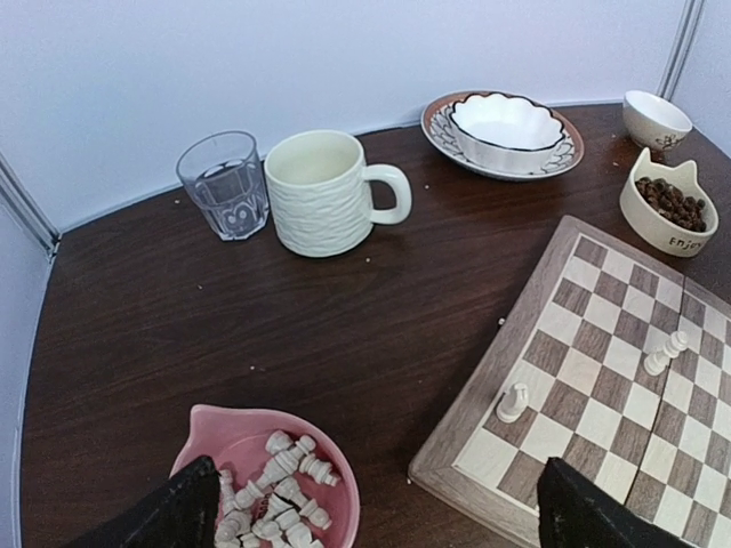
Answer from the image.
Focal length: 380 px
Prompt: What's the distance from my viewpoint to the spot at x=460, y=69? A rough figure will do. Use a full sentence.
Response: Seen from the camera, the spot at x=460, y=69 lies at a depth of 0.48 metres.

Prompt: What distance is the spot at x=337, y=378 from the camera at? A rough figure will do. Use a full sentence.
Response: The distance between the camera and the spot at x=337, y=378 comes out to 0.29 metres.

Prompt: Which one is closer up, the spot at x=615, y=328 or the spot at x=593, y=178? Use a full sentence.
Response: Checking the spot at x=615, y=328 against the spot at x=593, y=178, the one with less depth is the spot at x=615, y=328.

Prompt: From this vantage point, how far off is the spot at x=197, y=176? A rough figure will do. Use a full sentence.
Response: The spot at x=197, y=176 has a depth from the camera of 0.36 metres.

